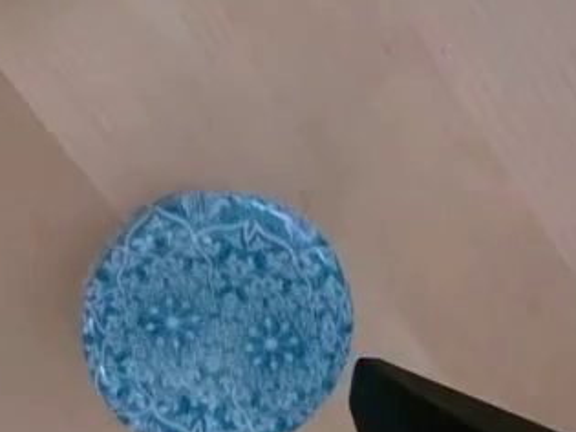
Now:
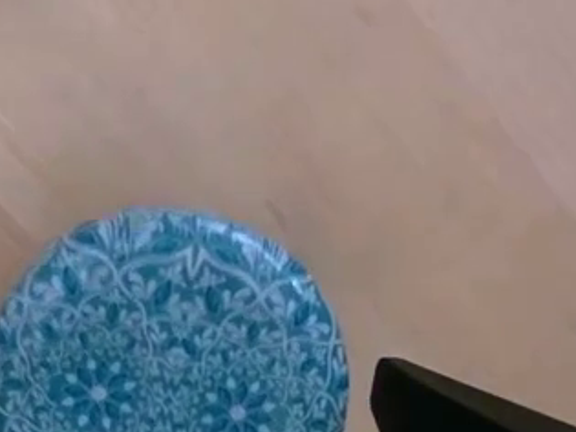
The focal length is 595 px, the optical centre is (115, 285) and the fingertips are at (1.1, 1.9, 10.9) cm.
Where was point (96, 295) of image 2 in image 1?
[177, 250]
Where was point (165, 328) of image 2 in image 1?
[224, 278]
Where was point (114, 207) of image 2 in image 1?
[177, 186]
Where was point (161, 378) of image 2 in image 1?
[218, 314]
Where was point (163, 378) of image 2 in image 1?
[220, 314]
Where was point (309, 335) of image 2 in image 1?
[328, 291]
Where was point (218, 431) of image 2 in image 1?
[256, 356]
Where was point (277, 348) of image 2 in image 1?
[303, 299]
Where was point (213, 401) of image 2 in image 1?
[254, 334]
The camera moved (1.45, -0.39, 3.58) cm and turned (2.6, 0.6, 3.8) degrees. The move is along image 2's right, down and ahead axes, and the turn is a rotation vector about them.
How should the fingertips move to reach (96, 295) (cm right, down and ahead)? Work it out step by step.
In image 1: (177, 250)
Lens distortion: small
With the camera's turn undone = (177, 250) rotated by (-2.6, -0.6, -3.8) degrees = (169, 273)
Disparity in x = 169 - 96 = 73 px
Pixels from centre = 169 - 115 = 54 px
Depth = (focal length × move right - pixels from centre × move ahead) / disparity = (595 × 1.45 - 54 × 3.58) / 73 = (862.75 - 193.32) / 73 = 669.43 / 73 = 9.2 cm
Right of the camera = (x - centre x) × depth / focal length = (96 - 115) × 9.2 / 595 = -0.3 cm
Down from the camera = (y - centre y) × depth / focal length = (295 - 285) × 9.2 / 595 = 0.2 cm
From the fingertips = (right, down, depth) - fingertips = (-0.3, 0.2, 9.2) - (1.1, 1.9, 10.9) = (-1.4, -1.7, -1.7) cm
Would the fingertips close on that exact spot? no
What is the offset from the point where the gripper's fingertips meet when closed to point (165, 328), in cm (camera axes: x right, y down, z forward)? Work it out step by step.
In image 1: (224, 278)
Lens distortion: small
With the camera's turn undone = (224, 278) rotated by (-2.6, -0.6, -3.8) degrees = (218, 298)
Disparity in x = 218 - 165 = 53 px
Pixels from centre = 218 - 115 = 103 px
Depth = (focal length × move right - pixels from centre × move ahead) / disparity = (595 × 1.45 - 103 × 3.58) / 53 = (862.75 - 368.74) / 53 = 494.01 / 53 = 9.3 cm
Right of the camera = (x - centre x) × depth / focal length = (165 - 115) × 9.3 / 595 = 0.8 cm
Down from the camera = (y - centre y) × depth / focal length = (328 - 285) × 9.3 / 595 = 0.7 cm
From the fingertips = (right, down, depth) - fingertips = (0.8, 0.7, 9.3) - (1.1, 1.9, 10.9) = (-0.3, -1.2, -1.6) cm
Would the fingertips close on that exact spot? maybe
